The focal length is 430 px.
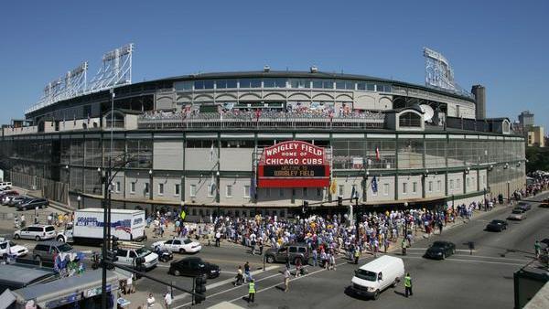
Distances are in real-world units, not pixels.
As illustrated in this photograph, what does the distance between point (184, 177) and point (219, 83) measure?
24.6m

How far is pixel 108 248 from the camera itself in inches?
1266

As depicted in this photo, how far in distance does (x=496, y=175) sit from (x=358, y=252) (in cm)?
5091

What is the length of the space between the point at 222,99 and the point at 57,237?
35.4 meters

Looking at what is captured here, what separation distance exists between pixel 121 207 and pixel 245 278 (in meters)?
30.6

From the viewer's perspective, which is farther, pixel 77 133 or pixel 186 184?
pixel 77 133

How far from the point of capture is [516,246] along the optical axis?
41188 millimetres

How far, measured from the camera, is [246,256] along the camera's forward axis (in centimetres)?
3694

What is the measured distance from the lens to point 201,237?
145 feet

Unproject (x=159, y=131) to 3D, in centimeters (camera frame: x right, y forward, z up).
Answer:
(-1404, 5244, 285)

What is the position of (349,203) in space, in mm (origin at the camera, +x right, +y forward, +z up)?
(8517, 48406, -5523)

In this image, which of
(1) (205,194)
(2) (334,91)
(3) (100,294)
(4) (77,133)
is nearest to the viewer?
(3) (100,294)

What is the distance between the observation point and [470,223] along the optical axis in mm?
53906

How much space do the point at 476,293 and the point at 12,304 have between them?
25.3 m

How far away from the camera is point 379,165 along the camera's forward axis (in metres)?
52.5

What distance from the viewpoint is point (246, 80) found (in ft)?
232

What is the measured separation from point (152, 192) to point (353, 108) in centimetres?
3767

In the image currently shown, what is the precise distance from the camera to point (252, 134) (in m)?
49.7

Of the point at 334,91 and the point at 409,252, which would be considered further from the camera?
the point at 334,91

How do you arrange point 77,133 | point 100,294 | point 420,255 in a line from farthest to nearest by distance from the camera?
point 77,133, point 420,255, point 100,294

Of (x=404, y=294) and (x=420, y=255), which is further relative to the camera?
(x=420, y=255)

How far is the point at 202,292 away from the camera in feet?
45.3

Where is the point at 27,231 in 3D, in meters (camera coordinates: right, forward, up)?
(-24.73, 43.03, -7.76)
